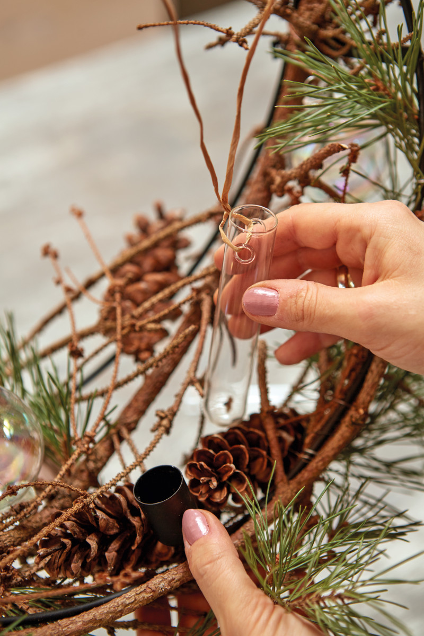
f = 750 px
To grasp the clear glass tube @ 232,314, what opening width is needed?
a) 0.6cm b) 2.1cm c) 1.1cm d) 4.0cm
b

gripper aperture needed for the pine cone @ 144,285?
a) 8.6cm b) 4.2cm
b

Any idea how wide the black metal cup @ 164,502 is?
a) 4.0cm b) 2.1cm c) 13.6cm d) 7.3cm
b

What's the camera's distance to the pine cone @ 144,285?
a) 43.0cm b) 94.1cm c) 205.9cm d) 19.6cm
a

Not the length, the width: how wide is the dried stem @ 123,261 in centimeters?
0.5cm

